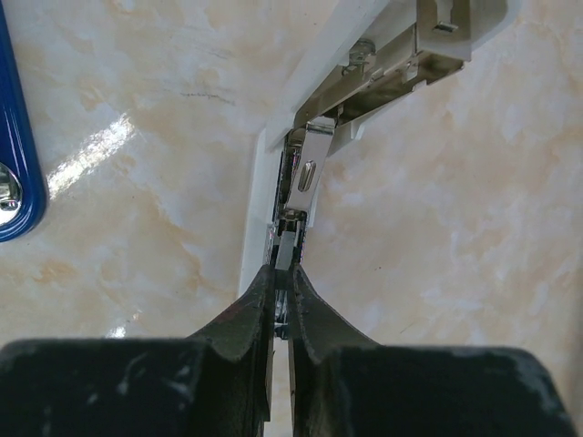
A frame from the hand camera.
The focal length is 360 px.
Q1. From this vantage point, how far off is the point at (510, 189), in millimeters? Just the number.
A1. 222

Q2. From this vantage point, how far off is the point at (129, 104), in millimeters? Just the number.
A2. 150

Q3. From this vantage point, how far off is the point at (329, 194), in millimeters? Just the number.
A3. 186

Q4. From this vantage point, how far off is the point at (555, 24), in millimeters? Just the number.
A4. 203

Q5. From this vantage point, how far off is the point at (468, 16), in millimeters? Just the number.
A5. 69

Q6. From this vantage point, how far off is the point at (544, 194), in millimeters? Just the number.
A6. 231

